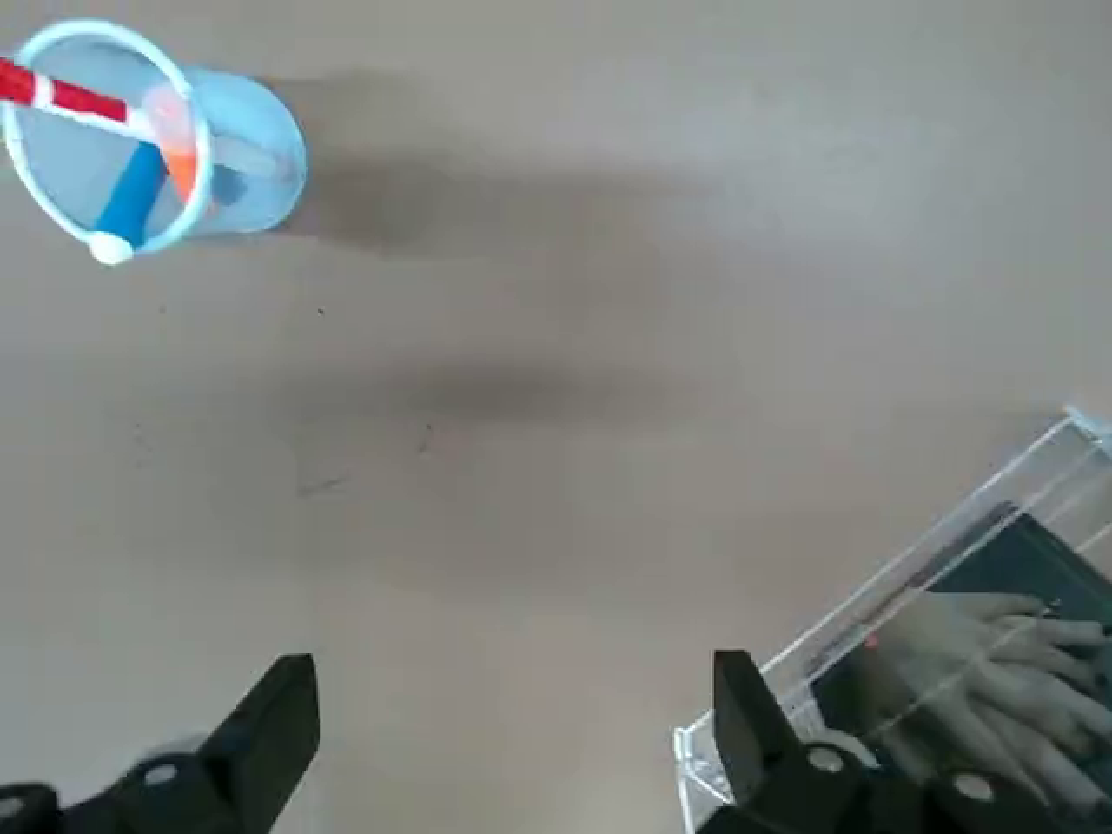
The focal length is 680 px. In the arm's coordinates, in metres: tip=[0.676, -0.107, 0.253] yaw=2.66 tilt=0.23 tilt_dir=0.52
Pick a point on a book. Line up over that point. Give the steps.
Book: pixel (984, 661)
Where the gripper would land: (599, 382)
Offset right in the picture ≈ 0.201 m
Offset up in the picture ≈ -0.123 m
Picture right, in the arm's axes = (cos(yaw), sin(yaw)) = (cos(2.66), sin(2.66)) = (-0.886, 0.463)
Picture up, in the arm's axes = (-sin(yaw), cos(yaw)) = (-0.463, -0.886)
Move = offset right × picture right + offset up × picture up = 0.201 × (-0.886, 0.463) + (-0.123) × (-0.463, -0.886) = (-0.121, 0.202) m
Goal = tip + move = (0.676, -0.107) + (-0.121, 0.202) = (0.555, 0.095) m
Length of the move = √((-0.121)² + 0.202²) = 0.235 m
Lined up before the move (within 0.02 m)? 0.235 ≥ 0.02, so no
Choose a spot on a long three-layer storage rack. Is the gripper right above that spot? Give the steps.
Long three-layer storage rack: pixel (906, 593)
Where the gripper would land: (599, 382)
Offset right in the picture ≈ 0.186 m
Offset up in the picture ≈ -0.126 m
Picture right, in the arm's axes = (cos(yaw), sin(yaw)) = (cos(2.66), sin(2.66)) = (-0.886, 0.463)
Picture up, in the arm's axes = (-sin(yaw), cos(yaw)) = (-0.463, -0.886)
Move = offset right × picture right + offset up × picture up = 0.186 × (-0.886, 0.463) + (-0.126) × (-0.463, -0.886) = (-0.106, 0.198) m
Goal = tip + move = (0.676, -0.107) + (-0.106, 0.198) = (0.570, 0.091) m
Length of the move = √((-0.106)² + 0.198²) = 0.225 m
Lined up (within 0.02 m)? 0.225 ≥ 0.02, so no
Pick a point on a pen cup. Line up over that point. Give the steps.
Pen cup: pixel (157, 158)
Where the gripper would land: (599, 382)
Offset right in the picture ≈ -0.203 m
Offset up in the picture ≈ 0.122 m
Picture right, in the arm's axes = (cos(yaw), sin(yaw)) = (cos(2.66), sin(2.66)) = (-0.886, 0.463)
Picture up, in the arm's axes = (-sin(yaw), cos(yaw)) = (-0.463, -0.886)
Move = offset right × picture right + offset up × picture up = -0.203 × (-0.886, 0.463) + 0.122 × (-0.463, -0.886) = (0.123, -0.202) m
Goal = tip + move = (0.676, -0.107) + (0.123, -0.202) = (0.799, -0.309) m
Length of the move = √(0.123² + (-0.202)²) = 0.237 m
Lined up before the move (within 0.02 m)? 0.237 ≥ 0.02, so no
